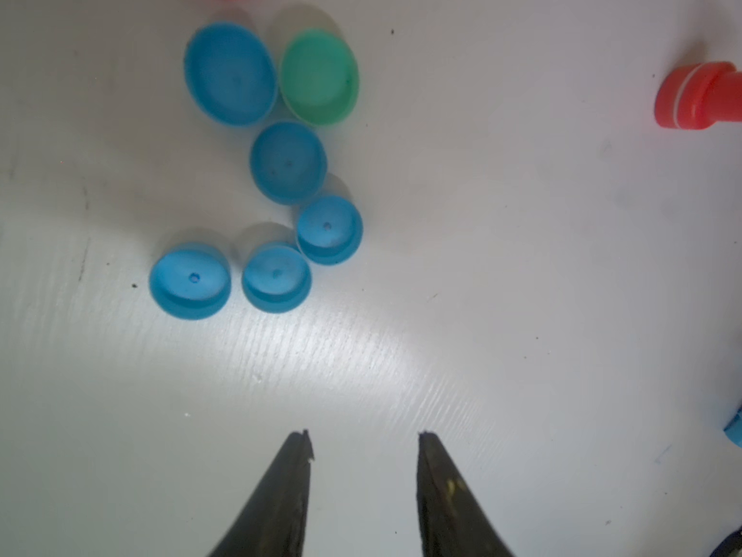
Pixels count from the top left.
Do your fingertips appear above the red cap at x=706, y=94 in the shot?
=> no
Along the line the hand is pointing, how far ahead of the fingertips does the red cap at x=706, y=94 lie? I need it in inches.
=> 3.7 inches
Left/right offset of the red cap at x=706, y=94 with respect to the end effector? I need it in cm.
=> 15.1 centimeters right
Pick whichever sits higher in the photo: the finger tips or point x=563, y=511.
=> the finger tips
